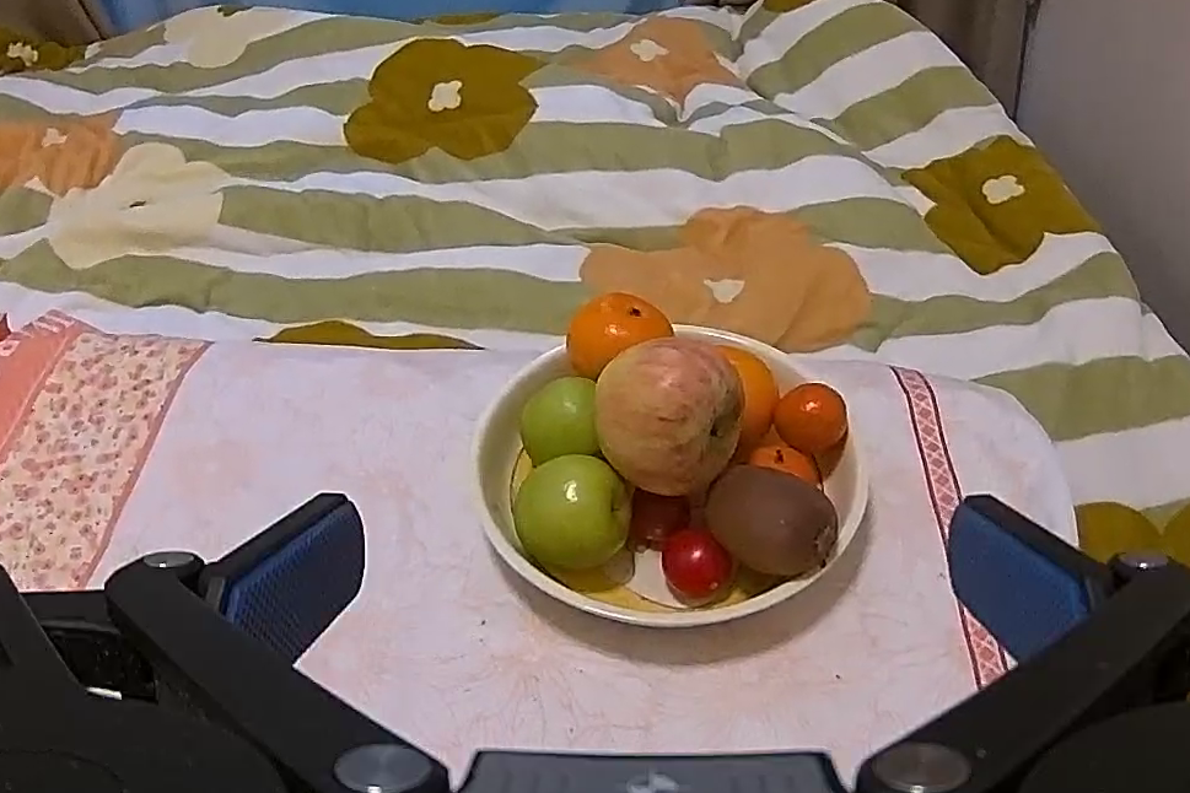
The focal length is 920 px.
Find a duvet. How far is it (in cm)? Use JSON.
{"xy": [439, 195], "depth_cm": 100.7}
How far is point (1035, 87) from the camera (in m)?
1.50
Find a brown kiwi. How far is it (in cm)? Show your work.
Location: (774, 521)
Endpoints: (709, 499), (834, 547)
Apparent size = sqrt((834 - 709)^2 + (547 - 499)^2) = 134 px
Physical size ≈ 6.1 cm
Distance from the camera = focal length * physical size / apparent size = 920 * 6.1 / 134 = 41.9 cm
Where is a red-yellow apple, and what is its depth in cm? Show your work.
Location: (669, 416)
Endpoints: (657, 496), (676, 336)
Apparent size = sqrt((676 - 657)^2 + (496 - 336)^2) = 161 px
Physical size ≈ 7.2 cm
Distance from the camera = focal length * physical size / apparent size = 920 * 7.2 / 161 = 41.1 cm
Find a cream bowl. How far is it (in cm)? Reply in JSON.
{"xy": [500, 514], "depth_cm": 43.6}
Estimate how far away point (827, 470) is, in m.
0.48
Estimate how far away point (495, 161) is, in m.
1.04
